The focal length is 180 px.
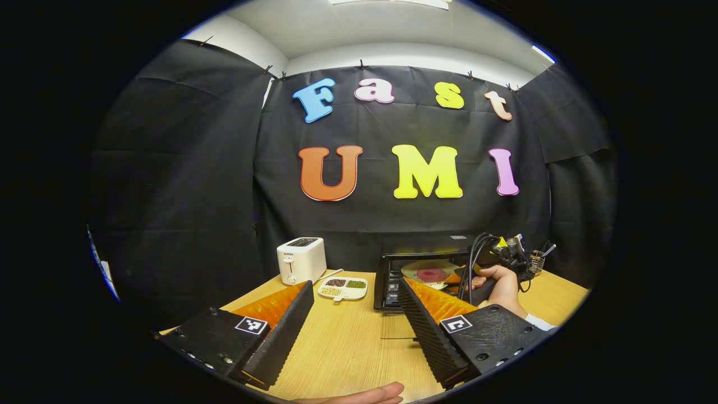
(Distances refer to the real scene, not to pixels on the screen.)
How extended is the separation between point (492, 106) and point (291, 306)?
138.1cm

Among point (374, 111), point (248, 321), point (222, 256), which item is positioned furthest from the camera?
point (374, 111)

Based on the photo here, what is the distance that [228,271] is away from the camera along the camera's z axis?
0.597 meters

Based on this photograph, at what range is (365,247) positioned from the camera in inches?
31.65

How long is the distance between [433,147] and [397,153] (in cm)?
19.3

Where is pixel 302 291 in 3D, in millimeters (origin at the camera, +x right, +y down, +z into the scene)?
(-42, 76, 119)

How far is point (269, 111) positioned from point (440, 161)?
1.019 metres

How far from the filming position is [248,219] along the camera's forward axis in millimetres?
745

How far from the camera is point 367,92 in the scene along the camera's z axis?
822 millimetres

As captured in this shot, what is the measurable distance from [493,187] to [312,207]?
0.942 m

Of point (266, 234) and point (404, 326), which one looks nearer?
point (404, 326)

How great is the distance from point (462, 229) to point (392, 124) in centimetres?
68.7

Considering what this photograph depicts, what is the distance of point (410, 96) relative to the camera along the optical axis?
0.802 metres

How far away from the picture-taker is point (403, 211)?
80.0cm

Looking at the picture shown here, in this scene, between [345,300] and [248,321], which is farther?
[345,300]

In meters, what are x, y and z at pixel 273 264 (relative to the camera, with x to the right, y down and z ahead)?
(-0.446, 0.360, 0.829)

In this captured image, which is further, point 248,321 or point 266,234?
point 266,234

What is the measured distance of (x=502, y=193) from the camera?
733mm

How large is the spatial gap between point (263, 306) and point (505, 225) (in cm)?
108.5

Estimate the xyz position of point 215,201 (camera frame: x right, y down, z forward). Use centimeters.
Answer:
(-60.3, -1.8, 58.7)

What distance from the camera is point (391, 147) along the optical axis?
81.2 cm

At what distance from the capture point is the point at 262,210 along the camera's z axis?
832 mm

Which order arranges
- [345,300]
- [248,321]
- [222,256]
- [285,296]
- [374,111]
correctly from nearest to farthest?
[248,321] → [285,296] → [345,300] → [222,256] → [374,111]
